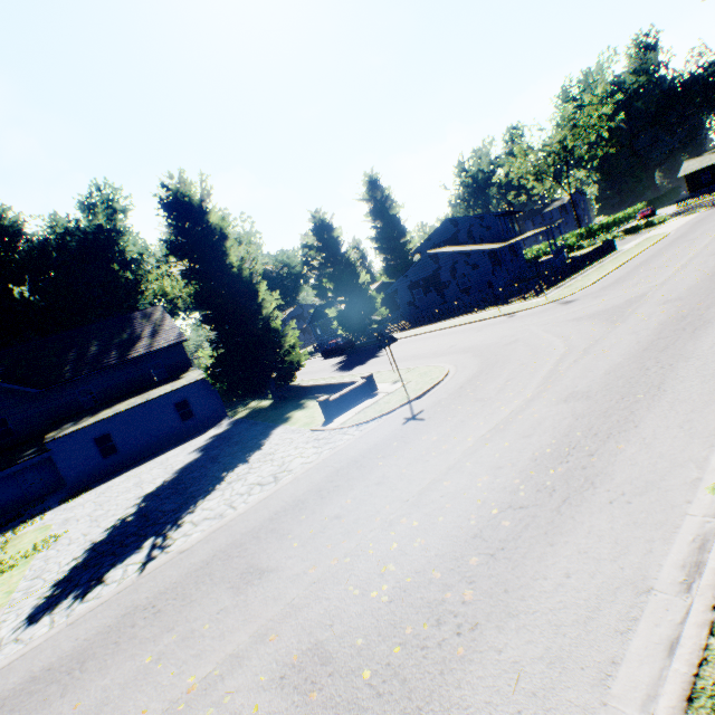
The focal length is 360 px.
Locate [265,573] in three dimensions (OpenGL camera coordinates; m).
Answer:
(-1.73, -4.06, -6.72)

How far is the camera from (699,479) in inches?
197

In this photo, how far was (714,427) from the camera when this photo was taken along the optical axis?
19.4ft

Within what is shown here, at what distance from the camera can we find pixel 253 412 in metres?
24.6

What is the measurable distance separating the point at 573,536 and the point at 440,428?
5.16 metres

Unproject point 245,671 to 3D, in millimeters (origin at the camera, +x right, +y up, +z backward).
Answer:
(-1514, -4240, -4820)

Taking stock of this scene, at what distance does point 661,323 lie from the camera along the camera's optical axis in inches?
444

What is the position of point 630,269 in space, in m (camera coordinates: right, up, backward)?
(16.74, 5.37, -21.91)

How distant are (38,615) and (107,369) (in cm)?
2318

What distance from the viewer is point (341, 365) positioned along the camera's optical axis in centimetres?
3019

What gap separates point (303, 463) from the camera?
11.5 m

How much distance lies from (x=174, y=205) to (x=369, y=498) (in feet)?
70.1

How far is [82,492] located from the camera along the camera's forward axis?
2031 centimetres

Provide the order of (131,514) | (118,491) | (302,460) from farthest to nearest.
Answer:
(118,491) > (131,514) > (302,460)

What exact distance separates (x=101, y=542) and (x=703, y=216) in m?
50.0

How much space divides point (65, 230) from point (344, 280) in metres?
31.1

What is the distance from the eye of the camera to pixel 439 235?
45531 mm

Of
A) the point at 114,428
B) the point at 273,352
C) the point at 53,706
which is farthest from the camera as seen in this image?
the point at 114,428

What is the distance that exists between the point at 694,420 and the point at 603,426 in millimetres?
1341

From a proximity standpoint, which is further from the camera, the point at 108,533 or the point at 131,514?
the point at 131,514

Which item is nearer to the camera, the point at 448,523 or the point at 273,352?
the point at 448,523

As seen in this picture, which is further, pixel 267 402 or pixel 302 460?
pixel 267 402

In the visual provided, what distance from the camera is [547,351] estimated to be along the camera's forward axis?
12.9 metres
